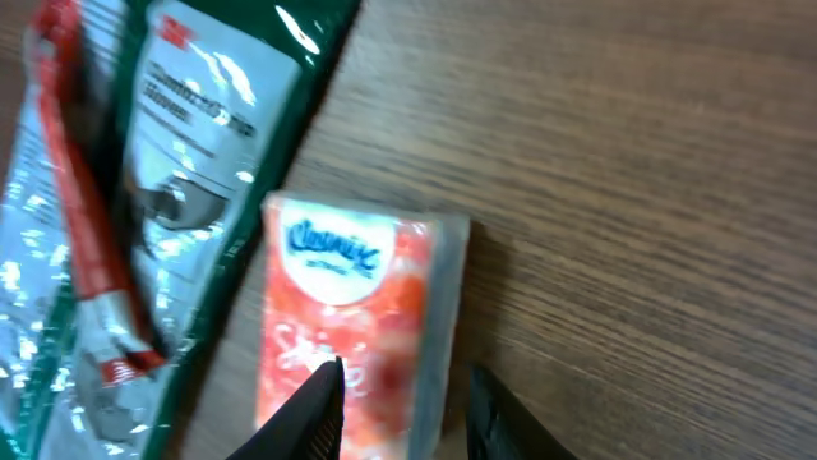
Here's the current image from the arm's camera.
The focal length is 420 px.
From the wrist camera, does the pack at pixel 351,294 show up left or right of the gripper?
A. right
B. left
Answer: B
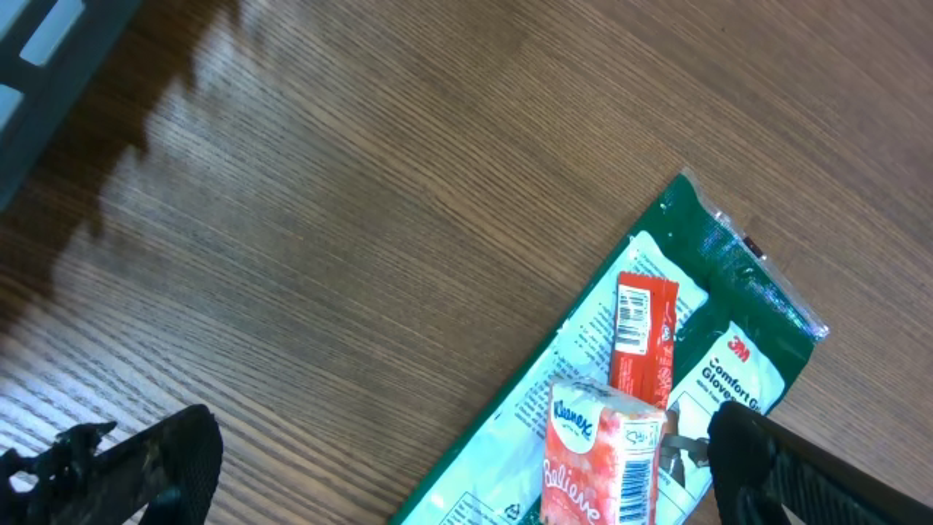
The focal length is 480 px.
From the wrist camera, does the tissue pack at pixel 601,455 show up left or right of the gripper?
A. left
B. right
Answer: B
